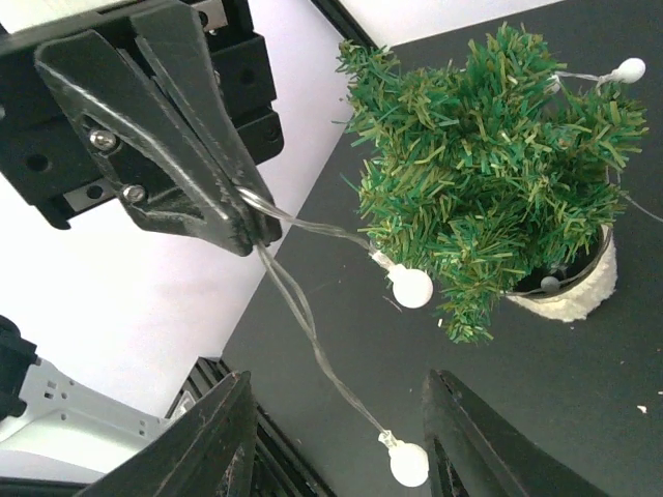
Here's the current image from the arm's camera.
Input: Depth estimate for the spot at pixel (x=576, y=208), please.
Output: 0.216 metres.
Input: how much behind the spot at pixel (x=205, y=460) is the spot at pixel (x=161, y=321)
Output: 0.683 metres.
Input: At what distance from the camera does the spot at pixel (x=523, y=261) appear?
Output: 0.237 metres.
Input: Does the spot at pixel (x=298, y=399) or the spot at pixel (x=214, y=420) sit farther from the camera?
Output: The spot at pixel (x=298, y=399).
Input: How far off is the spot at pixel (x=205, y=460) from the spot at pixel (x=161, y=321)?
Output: 0.747 metres.
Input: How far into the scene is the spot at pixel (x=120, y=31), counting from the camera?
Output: 0.119 metres.
